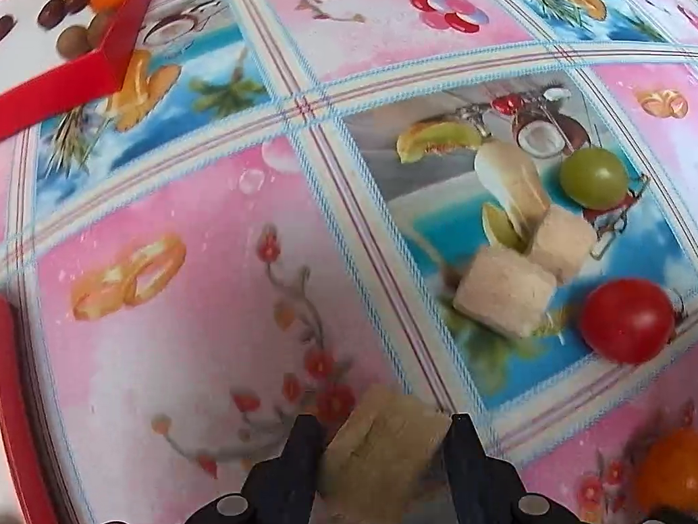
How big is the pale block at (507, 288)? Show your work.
Real size ≈ 2.4 cm
Endpoints: (488, 327), (524, 257)
Apparent size = √((524 - 488)² + (327 - 257)²) = 79 px
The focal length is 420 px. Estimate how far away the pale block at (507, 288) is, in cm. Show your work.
Distance = focal length × real size / apparent size = 420 × 2.4 / 79 = 12.8 cm
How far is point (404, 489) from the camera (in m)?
0.100
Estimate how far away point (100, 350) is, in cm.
12.7
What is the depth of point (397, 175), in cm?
15.0
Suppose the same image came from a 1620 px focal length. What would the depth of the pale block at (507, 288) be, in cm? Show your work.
Distance = focal length × real size / apparent size = 1620 × 2.4 / 79 = 49.2 cm
